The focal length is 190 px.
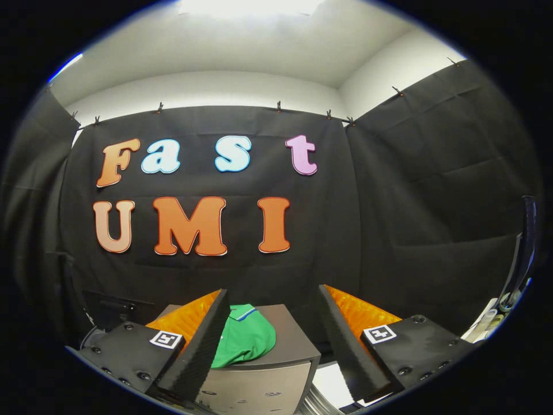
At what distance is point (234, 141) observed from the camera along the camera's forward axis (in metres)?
1.052

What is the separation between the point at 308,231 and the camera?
3.416 feet

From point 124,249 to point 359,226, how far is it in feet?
4.637

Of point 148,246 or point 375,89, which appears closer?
point 148,246

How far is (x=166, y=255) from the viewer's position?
818 mm

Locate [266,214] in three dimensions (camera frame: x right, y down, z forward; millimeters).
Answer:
(-53, 40, 998)

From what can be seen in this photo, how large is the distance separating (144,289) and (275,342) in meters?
0.855

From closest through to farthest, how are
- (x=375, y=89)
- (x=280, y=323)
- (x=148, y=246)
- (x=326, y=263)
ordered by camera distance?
(x=280, y=323) < (x=148, y=246) < (x=326, y=263) < (x=375, y=89)

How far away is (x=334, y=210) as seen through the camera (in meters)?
1.105

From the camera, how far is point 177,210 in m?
0.878

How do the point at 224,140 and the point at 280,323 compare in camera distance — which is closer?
the point at 280,323

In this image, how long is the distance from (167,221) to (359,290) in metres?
1.239

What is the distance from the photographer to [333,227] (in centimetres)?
107.9

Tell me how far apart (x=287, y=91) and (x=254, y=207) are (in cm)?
124.2

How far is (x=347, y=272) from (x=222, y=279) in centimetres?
73.8

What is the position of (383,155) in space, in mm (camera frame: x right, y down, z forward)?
(674, -380, 1018)

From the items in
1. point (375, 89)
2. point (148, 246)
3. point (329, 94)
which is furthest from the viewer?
point (329, 94)

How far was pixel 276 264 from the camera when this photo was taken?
96.1 centimetres

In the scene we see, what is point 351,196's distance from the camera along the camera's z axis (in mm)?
1156

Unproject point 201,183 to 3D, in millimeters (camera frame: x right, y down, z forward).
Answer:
(-396, -149, 947)

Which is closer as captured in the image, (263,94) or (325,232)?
(325,232)

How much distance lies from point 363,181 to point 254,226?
2.551 ft

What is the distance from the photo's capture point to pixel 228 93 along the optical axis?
1202 millimetres
